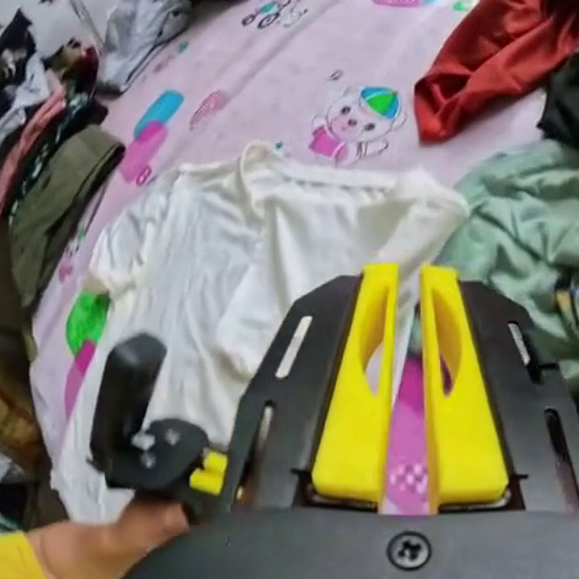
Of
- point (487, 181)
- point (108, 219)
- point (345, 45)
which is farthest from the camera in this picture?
point (108, 219)

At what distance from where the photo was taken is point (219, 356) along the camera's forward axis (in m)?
0.397

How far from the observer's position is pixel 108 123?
35.26 inches

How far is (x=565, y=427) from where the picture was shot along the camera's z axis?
5.6 cm

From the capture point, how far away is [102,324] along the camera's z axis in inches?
21.42

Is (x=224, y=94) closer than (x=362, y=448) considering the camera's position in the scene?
No

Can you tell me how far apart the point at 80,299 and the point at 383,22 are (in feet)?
2.135

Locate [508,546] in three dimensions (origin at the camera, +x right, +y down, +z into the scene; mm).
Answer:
(28, 39, 39)

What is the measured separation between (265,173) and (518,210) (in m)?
0.297

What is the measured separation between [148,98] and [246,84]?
1.196 feet

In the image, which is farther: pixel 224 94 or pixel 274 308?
pixel 224 94

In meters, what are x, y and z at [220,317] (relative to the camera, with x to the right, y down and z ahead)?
(-0.077, 0.031, 0.412)

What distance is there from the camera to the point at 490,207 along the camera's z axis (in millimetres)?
268

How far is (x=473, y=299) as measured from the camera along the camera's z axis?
90 mm

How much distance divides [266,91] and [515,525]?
0.601 metres

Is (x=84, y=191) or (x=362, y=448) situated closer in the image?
(x=362, y=448)

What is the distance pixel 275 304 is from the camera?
37.6cm

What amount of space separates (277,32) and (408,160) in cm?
46.5

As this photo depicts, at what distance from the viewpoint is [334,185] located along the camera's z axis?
385 millimetres

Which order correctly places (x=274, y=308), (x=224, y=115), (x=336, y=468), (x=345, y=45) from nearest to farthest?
(x=336, y=468) → (x=274, y=308) → (x=345, y=45) → (x=224, y=115)

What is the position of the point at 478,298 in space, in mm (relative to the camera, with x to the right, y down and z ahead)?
(50, 3, 90)

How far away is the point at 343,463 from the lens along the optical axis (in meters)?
0.064

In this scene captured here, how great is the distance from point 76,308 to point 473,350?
654 mm
